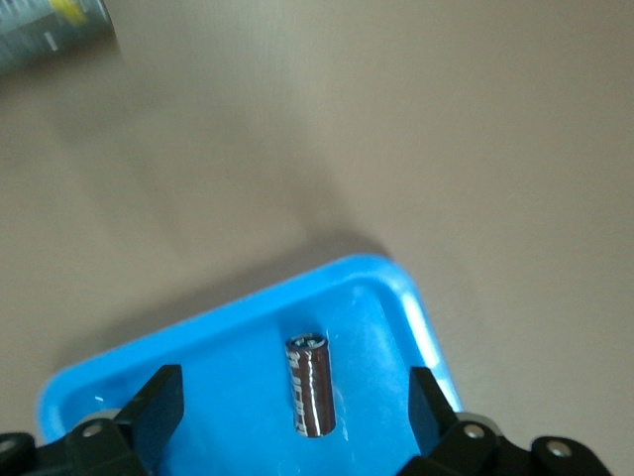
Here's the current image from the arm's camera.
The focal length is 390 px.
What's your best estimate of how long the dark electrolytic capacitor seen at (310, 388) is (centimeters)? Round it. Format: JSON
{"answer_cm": 7}
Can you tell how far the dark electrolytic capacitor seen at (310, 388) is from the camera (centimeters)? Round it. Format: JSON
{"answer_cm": 24}
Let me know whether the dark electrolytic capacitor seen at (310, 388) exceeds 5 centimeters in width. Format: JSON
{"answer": false}
